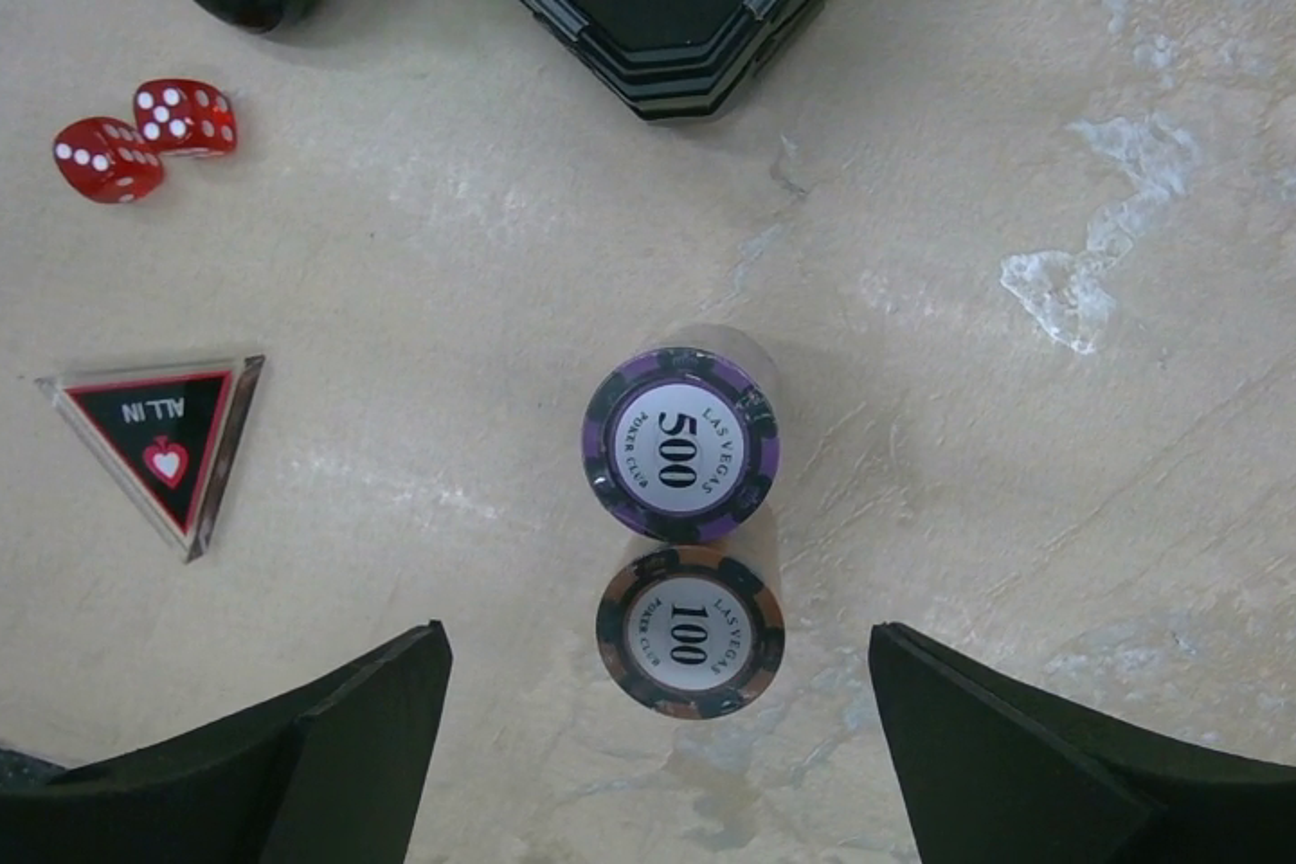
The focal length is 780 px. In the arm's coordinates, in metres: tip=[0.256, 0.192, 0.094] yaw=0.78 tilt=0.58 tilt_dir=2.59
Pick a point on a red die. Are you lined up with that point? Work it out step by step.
Red die: at (114, 171)
Where the gripper would land: (670, 601)
Offset right in the picture ≈ -0.159 m
Offset up in the picture ≈ 0.097 m
Picture right, in the arm's axes = (cos(yaw), sin(yaw)) = (cos(0.78), sin(0.78)) = (0.711, 0.703)
Picture up, in the arm's axes = (-sin(yaw), cos(yaw)) = (-0.703, 0.711)
Move = offset right × picture right + offset up × picture up = -0.159 × (0.711, 0.703) + 0.097 × (-0.703, 0.711) = (-0.181, -0.043) m
Target = tip + move = (0.256, 0.192) + (-0.181, -0.043) = (0.075, 0.149) m
Distance to move = √((-0.181)² + (-0.043)²) = 0.186 m
Lined up (within 0.02 m)? 0.186 ≥ 0.02, so no
